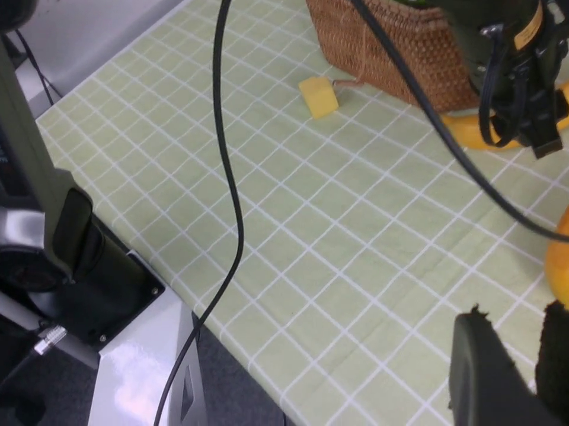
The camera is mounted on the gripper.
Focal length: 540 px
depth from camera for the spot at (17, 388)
1.613 m
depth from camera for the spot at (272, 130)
0.692 m
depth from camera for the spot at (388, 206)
0.552 m
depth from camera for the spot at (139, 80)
0.886 m
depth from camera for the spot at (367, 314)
0.488 m
